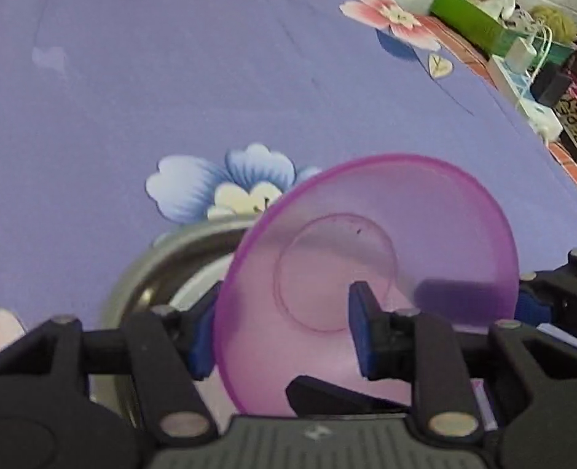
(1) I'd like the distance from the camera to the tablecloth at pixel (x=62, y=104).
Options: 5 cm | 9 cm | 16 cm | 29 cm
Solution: 29 cm
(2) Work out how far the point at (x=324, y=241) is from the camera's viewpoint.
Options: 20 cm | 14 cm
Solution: 14 cm
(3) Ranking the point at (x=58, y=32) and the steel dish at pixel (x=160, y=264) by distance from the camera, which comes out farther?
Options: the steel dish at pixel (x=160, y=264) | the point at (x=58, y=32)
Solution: the point at (x=58, y=32)
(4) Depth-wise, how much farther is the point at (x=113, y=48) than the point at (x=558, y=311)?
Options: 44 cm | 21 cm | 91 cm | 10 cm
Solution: 21 cm
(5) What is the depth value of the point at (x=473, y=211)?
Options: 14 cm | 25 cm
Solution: 14 cm
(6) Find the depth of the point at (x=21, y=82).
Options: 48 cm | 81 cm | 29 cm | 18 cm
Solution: 29 cm
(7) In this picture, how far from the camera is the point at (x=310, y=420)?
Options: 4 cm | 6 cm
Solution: 6 cm
